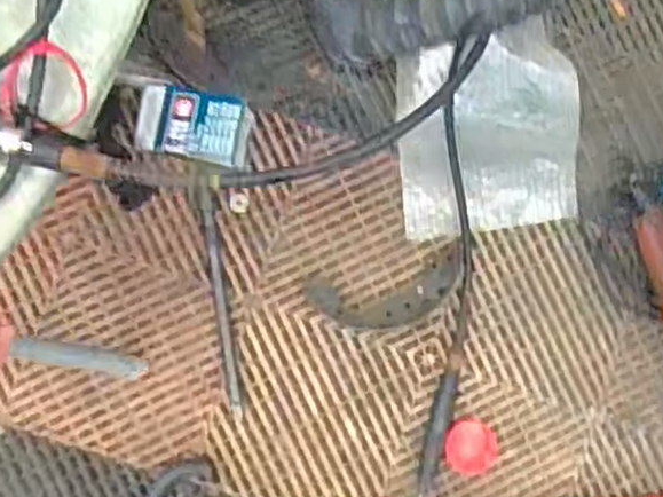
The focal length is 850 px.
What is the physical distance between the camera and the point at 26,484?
3.099 feet

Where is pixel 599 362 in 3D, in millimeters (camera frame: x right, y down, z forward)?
(304, 130, 941)

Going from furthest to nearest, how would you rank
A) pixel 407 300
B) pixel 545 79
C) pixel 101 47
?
pixel 407 300 > pixel 545 79 > pixel 101 47

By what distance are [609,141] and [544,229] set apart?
0.407ft

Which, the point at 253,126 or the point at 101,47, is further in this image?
the point at 253,126

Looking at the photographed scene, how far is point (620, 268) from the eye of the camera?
0.933 metres

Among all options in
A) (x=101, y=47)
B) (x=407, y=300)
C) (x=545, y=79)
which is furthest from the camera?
(x=407, y=300)

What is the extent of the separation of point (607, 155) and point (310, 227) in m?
0.343

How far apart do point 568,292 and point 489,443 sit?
0.191 m

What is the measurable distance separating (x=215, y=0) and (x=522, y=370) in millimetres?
534

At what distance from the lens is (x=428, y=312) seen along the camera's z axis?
3.046ft

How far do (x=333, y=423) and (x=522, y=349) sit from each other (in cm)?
22.4

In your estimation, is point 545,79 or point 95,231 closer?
point 545,79

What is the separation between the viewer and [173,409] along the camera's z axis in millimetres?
939

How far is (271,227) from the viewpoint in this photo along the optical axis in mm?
947

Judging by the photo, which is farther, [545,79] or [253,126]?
[253,126]

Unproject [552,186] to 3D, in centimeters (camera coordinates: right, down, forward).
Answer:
(24.8, -7.0, 93.1)

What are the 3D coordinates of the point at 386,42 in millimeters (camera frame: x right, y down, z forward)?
(54, -201, 822)

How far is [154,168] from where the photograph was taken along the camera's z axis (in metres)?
0.937

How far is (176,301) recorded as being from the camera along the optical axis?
946mm

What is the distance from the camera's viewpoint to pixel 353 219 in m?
0.942

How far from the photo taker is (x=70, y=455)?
948 millimetres

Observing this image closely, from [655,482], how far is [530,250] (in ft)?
0.983
